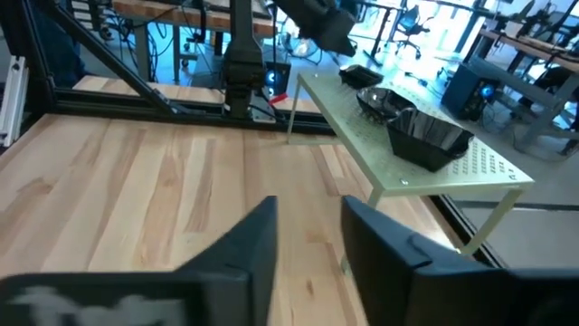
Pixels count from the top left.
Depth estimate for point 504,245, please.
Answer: ~178.5 cm.
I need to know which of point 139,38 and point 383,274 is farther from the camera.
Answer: Point 139,38.
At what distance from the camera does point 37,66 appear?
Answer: ~50.4 cm.
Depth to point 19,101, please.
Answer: ~48.7 cm.
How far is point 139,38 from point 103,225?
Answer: ~137.6 cm.
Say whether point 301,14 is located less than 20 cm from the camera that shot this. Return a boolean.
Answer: False
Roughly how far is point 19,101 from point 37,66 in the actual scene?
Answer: ~6.9 cm.
